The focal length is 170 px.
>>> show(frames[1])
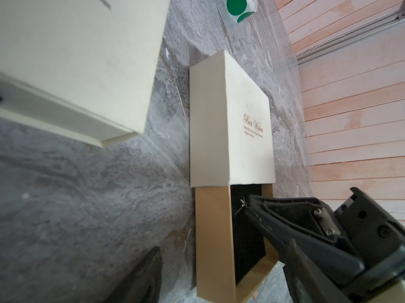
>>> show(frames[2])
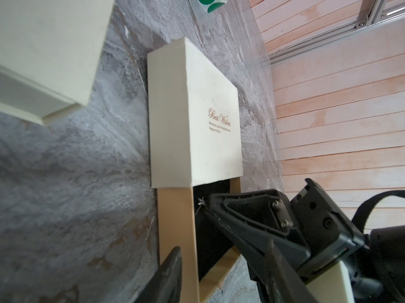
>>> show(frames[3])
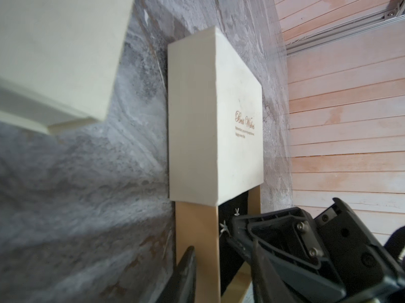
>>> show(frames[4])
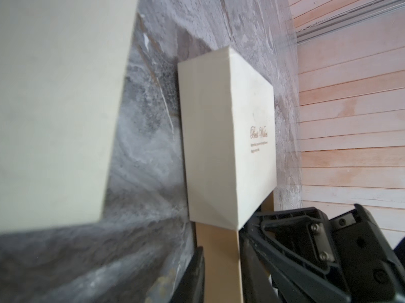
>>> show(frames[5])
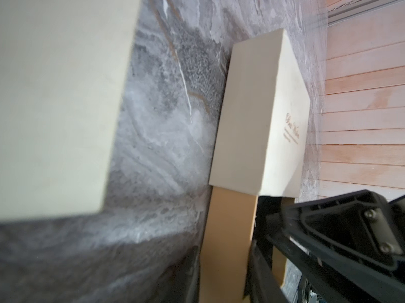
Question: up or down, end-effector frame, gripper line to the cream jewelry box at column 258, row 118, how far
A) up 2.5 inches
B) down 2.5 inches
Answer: A)

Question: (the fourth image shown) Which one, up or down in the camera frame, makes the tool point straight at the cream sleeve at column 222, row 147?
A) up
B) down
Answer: A)

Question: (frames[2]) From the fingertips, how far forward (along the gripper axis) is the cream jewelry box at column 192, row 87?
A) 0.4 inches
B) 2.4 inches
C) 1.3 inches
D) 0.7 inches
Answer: B)

